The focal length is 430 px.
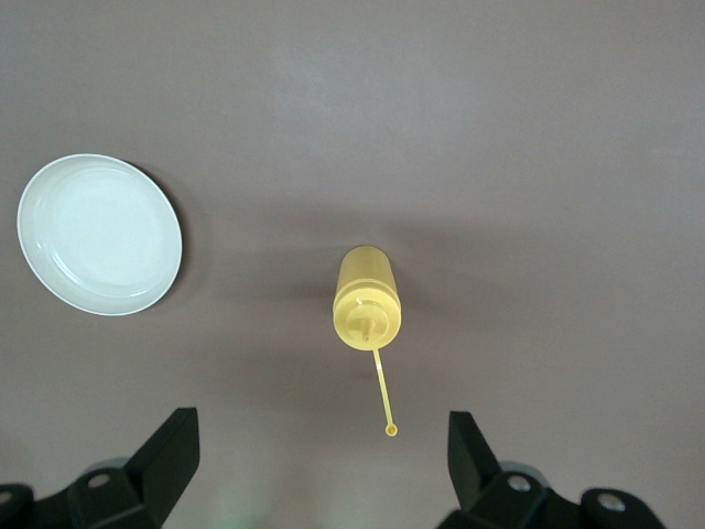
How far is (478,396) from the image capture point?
584 millimetres

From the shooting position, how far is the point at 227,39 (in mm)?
472

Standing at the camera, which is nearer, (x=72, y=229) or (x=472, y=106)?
(x=472, y=106)

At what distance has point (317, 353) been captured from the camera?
571 millimetres

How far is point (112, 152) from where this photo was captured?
50.6 cm

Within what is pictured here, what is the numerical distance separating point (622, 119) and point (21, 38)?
688 millimetres

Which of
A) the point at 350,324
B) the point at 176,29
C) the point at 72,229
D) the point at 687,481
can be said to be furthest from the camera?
the point at 687,481

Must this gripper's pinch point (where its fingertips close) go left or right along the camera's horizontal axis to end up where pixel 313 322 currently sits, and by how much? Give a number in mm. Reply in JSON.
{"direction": "left", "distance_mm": 44}

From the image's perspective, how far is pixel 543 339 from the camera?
560 mm

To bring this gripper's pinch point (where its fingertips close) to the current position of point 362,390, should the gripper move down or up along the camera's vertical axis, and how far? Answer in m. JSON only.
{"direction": "down", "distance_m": 0.111}

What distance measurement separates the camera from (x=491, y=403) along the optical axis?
58.7 centimetres

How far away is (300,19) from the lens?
1.527 feet

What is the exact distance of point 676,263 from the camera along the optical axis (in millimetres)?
530

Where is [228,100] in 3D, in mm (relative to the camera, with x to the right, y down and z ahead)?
(-146, -191, 489)

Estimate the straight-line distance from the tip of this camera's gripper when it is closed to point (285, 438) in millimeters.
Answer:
488

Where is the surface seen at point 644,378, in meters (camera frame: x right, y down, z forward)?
(0.393, 0.153, 0.573)

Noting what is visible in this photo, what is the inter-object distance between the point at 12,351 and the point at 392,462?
0.550 metres

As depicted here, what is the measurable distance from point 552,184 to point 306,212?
11.68 inches

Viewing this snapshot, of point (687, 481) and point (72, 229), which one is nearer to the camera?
point (72, 229)

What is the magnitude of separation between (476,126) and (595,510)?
461mm

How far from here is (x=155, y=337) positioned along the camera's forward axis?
569mm

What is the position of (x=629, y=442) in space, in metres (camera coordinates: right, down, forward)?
(0.390, 0.251, 0.600)

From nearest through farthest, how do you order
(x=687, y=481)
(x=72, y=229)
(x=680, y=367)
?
(x=72, y=229), (x=680, y=367), (x=687, y=481)

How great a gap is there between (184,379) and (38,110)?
37.6 centimetres

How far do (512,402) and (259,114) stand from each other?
0.500m

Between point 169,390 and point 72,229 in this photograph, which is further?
point 169,390

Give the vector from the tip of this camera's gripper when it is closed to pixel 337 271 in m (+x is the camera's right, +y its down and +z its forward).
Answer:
(-0.011, -0.053, 0.376)
